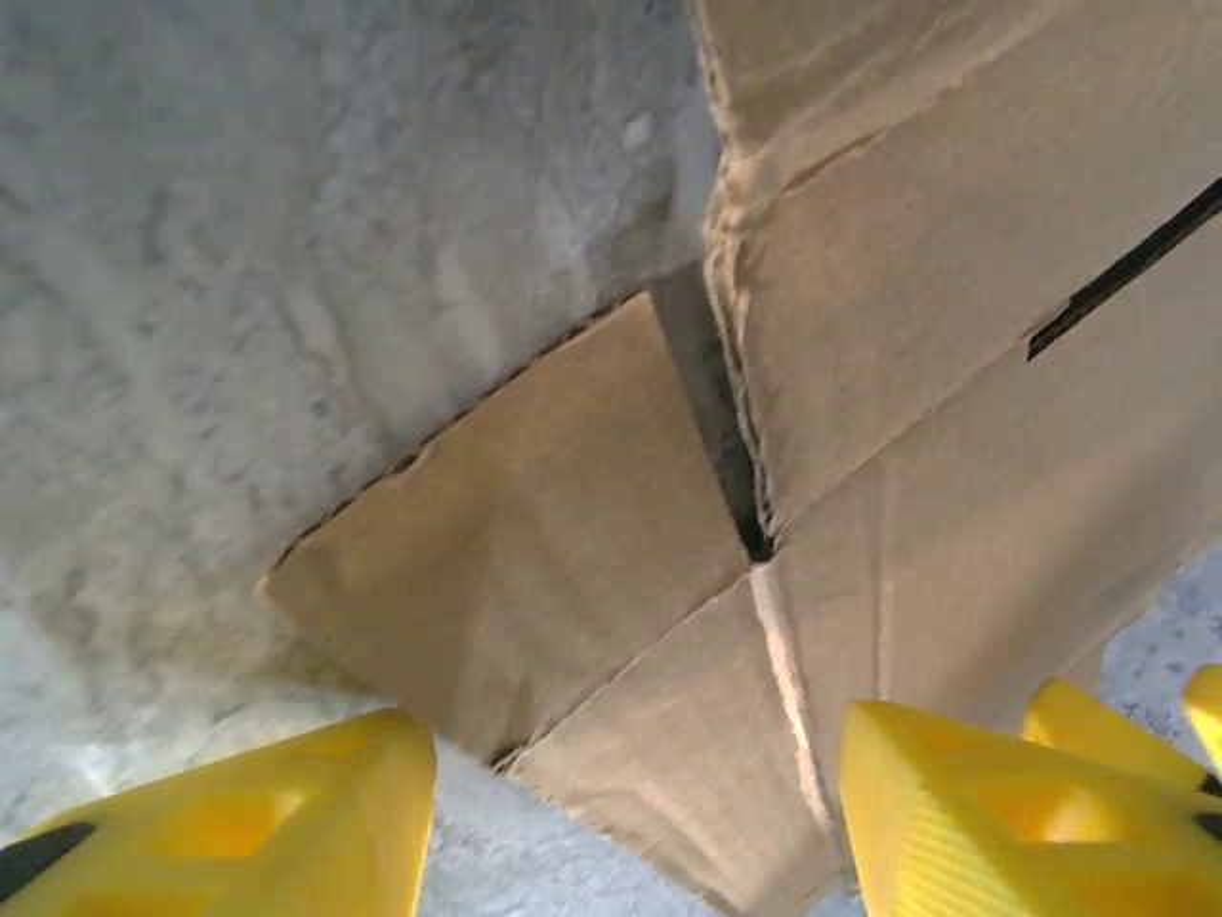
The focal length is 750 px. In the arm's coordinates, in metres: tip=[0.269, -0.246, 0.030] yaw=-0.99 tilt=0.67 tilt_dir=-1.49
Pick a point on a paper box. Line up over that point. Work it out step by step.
Paper box: pixel (936, 383)
Spot straight below the gripper: (571, 661)
Gap right in the picture ≈ 0.063 m
Gap up in the picture ≈ 0.022 m
Picture right, in the arm's axes = (cos(yaw), sin(yaw)) = (cos(-0.99), sin(-0.99)) = (0.549, -0.836)
Picture up, in the arm's axes = (-sin(yaw), cos(yaw)) = (0.836, 0.549)
Move = gap right × picture right + gap up × picture up = 0.063 × (0.549, -0.836) + 0.022 × (0.836, 0.549) = (0.053, -0.041) m
Target = tip + move = (0.269, -0.246) + (0.053, -0.041) = (0.322, -0.287) m
Distance to move = √(0.053² + (-0.041)²) = 0.067 m
Lined up already (within 0.02 m)? 0.067 ≥ 0.02, so no
